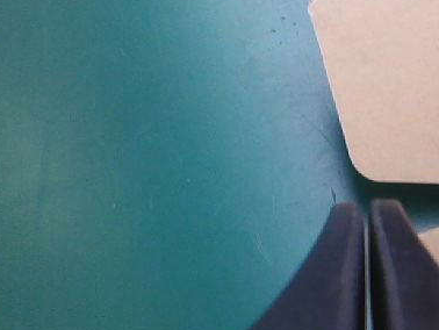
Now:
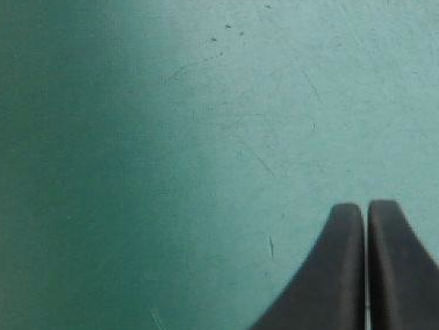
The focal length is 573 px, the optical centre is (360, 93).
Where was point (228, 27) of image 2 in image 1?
[283, 18]
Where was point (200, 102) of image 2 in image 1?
[269, 86]
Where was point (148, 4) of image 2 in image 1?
[217, 0]
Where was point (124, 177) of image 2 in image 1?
[223, 148]
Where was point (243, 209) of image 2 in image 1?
[310, 169]
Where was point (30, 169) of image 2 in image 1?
[155, 144]
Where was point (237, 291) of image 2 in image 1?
[312, 227]
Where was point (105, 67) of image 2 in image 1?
[194, 60]
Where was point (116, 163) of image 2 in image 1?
[215, 137]
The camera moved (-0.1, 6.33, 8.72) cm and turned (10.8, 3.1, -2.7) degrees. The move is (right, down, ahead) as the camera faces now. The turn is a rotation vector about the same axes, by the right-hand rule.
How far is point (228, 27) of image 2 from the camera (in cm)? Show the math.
Match in image 1: (283, 18)
Lens distortion: small
With the camera's turn undone = (283, 18) rotated by (-10.8, -3.1, 2.7) degrees = (253, 122)
Parallax in y = 122 - 27 = 95 px
Pixels from centre = 122 - 93 = 29 px
Depth = (focal length * move down - pixels from centre * move ahead) / parallax = (573 * 6.33 - 29 * 8.72) / 95 = (3627.09 - 252.88) / 95 = 3374.21 / 95 = 35.5 cm
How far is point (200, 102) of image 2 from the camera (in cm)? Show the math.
Match in image 1: (269, 86)
Lens distortion: small
With the camera's turn undone = (269, 86) rotated by (-10.8, -3.1, 2.7) degrees = (233, 190)
Parallax in y = 190 - 102 = 88 px
Pixels from centre = 190 - 93 = 97 px
Depth = (focal length * move down - pixels from centre * move ahead) / parallax = (573 * 6.33 - 97 * 8.72) / 88 = (3627.09 - 845.84) / 88 = 2781.25 / 88 = 31.6 cm
